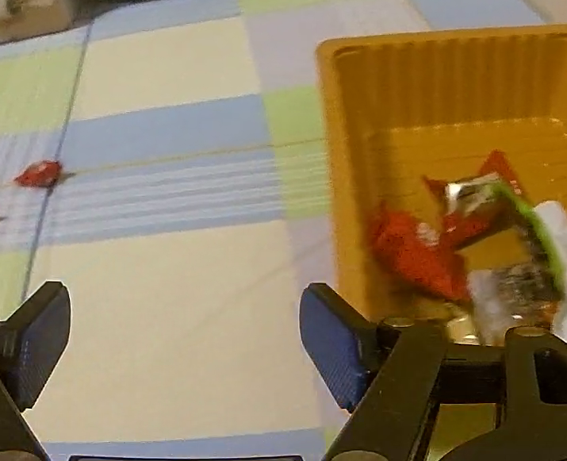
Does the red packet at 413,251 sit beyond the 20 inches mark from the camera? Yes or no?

No.

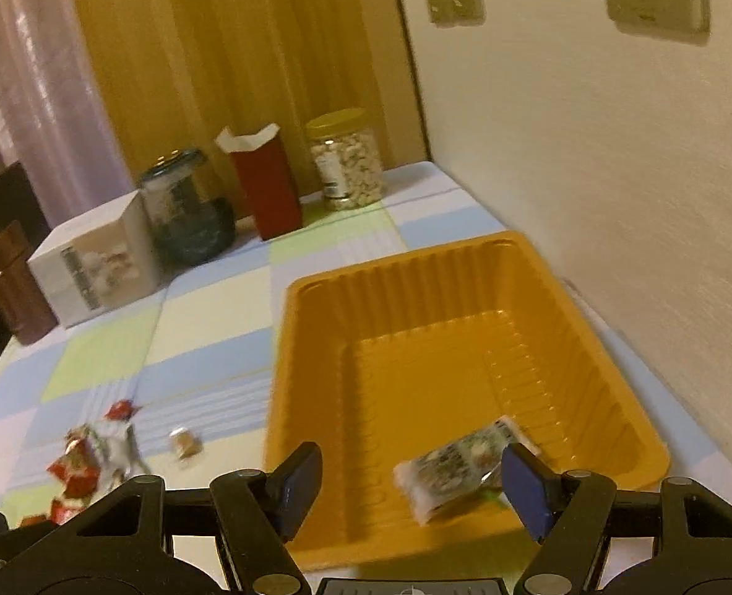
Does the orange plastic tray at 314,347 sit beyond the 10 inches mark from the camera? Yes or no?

Yes.

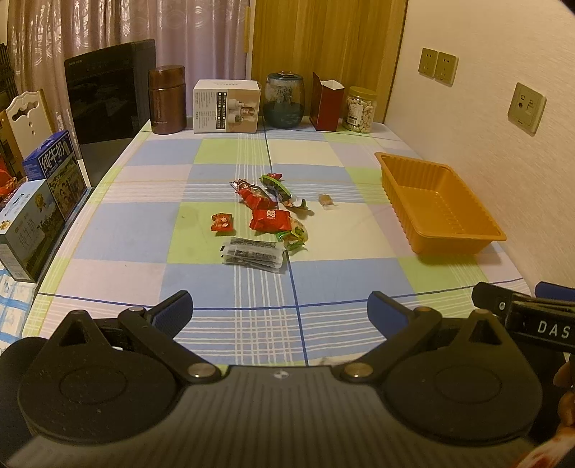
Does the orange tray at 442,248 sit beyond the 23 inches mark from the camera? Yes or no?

No.

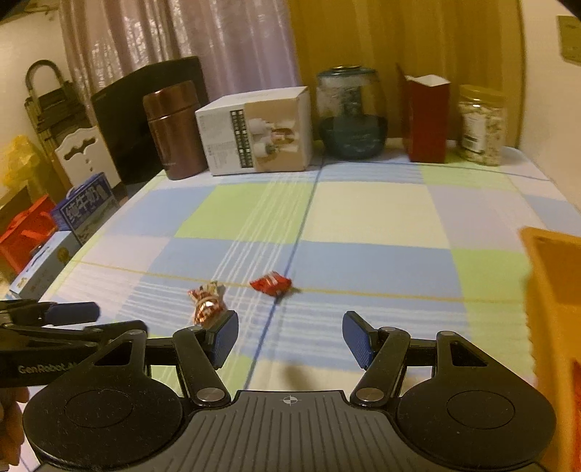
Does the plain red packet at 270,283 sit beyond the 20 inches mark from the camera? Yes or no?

No.

